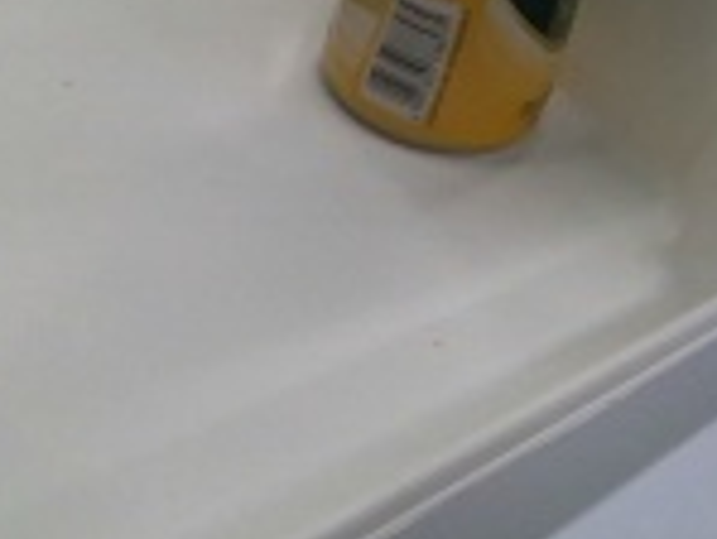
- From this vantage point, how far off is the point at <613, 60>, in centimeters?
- 27.7 cm
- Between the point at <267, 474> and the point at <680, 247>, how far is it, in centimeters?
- 11.8 cm
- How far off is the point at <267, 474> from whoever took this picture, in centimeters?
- 18.8 cm
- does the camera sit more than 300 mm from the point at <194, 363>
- no
